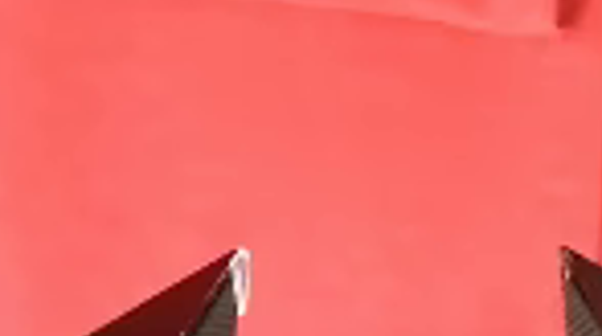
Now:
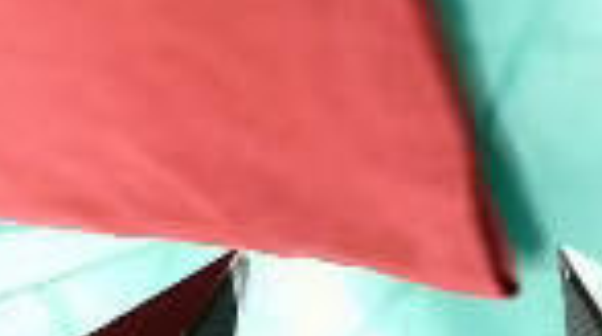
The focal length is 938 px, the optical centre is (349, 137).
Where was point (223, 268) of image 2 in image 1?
on the gripper
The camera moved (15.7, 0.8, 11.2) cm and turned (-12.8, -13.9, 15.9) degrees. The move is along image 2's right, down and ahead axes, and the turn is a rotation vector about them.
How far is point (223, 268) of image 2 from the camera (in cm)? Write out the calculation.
Same point in image 1: it moves with the camera, so can't triangulate
Depth by eye ≈ 15.8 cm
